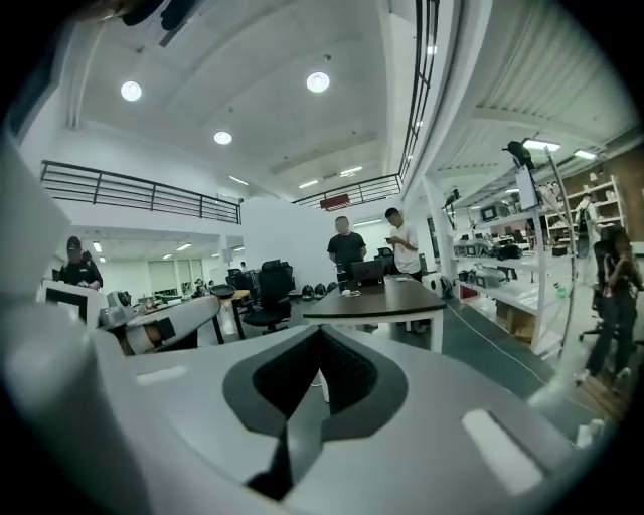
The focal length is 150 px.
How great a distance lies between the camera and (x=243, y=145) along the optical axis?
15.207 feet

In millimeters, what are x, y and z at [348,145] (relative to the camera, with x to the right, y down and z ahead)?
(1127, -4504, 5653)

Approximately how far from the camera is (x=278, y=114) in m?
3.741

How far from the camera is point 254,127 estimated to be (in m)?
4.002

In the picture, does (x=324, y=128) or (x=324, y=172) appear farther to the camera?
(x=324, y=172)

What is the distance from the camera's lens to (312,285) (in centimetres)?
407.2

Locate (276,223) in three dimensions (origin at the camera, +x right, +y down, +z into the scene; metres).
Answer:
(-1.380, -0.831, 4.434)

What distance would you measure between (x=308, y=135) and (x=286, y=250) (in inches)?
173.83

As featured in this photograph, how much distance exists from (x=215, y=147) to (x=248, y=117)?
1743 millimetres

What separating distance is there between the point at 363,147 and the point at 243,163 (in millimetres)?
5280

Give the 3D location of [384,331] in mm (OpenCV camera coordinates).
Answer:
(824, 1053, 1781)

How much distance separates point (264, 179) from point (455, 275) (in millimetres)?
8310

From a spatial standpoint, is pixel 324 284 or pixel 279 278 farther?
pixel 324 284

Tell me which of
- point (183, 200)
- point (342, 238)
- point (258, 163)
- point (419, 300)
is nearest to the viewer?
point (419, 300)

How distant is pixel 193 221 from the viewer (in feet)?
11.378

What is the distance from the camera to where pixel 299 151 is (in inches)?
224.89

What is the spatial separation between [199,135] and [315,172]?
5.423 m

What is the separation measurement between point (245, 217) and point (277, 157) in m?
3.120

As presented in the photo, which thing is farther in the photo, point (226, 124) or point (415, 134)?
point (226, 124)

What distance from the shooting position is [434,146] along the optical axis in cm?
166.0

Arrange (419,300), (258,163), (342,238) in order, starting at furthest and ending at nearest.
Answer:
(258,163)
(342,238)
(419,300)

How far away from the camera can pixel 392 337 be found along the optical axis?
1579 mm

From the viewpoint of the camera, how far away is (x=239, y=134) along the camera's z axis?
411.1 cm
